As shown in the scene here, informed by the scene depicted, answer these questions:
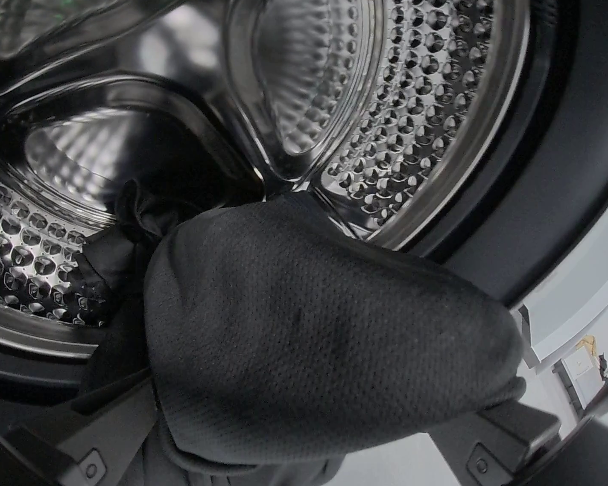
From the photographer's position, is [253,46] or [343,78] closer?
[253,46]

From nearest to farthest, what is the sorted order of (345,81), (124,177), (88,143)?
(88,143) < (124,177) < (345,81)

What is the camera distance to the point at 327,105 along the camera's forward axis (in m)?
0.288

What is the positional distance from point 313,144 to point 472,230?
0.282 m

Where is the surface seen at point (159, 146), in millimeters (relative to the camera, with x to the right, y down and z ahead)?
(-166, -115, 214)

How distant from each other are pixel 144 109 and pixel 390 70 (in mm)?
304

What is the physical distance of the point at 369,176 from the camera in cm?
29.9

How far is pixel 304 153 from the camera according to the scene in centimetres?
33.2

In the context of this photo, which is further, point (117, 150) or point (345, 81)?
point (345, 81)

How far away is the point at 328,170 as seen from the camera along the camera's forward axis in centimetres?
34.8

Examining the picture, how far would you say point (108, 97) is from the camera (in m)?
0.146

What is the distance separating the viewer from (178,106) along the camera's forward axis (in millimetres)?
189

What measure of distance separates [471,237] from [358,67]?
0.927ft

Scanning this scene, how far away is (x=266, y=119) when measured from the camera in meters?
0.257

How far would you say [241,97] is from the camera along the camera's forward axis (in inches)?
8.43

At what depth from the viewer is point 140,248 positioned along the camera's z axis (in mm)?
173

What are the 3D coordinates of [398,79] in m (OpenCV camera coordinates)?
(0.128, -0.214, 0.243)

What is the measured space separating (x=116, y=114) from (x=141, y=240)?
13.9 cm

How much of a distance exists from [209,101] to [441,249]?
0.812 feet

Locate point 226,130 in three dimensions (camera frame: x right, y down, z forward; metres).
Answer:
(-0.089, -0.135, 0.237)

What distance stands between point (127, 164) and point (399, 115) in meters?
0.348

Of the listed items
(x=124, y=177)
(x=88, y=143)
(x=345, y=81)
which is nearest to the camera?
(x=88, y=143)

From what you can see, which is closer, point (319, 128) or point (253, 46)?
point (253, 46)
